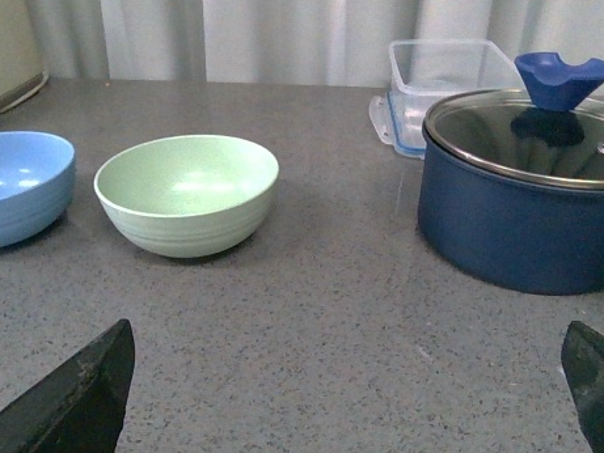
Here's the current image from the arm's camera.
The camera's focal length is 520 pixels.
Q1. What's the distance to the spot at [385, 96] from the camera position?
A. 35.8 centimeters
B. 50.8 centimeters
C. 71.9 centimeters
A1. C.

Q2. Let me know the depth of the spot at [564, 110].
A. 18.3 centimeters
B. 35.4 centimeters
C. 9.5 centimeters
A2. B.

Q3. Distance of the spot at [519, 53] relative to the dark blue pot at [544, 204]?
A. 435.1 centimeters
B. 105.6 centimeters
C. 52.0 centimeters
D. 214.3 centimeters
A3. C.

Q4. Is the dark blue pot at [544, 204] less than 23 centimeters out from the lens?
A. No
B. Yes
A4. A.

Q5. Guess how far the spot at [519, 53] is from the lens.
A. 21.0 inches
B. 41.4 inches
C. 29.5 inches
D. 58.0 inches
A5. C.

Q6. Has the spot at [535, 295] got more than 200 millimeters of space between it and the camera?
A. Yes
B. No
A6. A.

